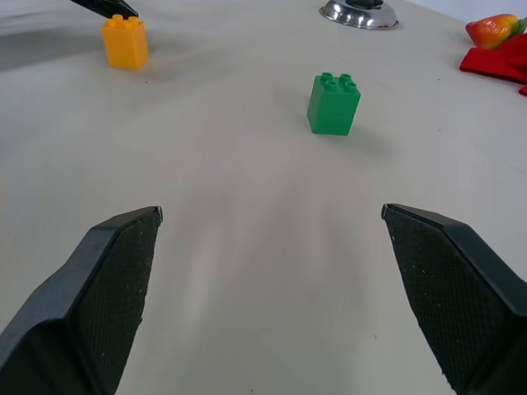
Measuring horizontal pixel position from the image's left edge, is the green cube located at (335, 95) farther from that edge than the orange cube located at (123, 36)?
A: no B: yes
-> B
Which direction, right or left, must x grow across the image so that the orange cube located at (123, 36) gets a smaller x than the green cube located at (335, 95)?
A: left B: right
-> B
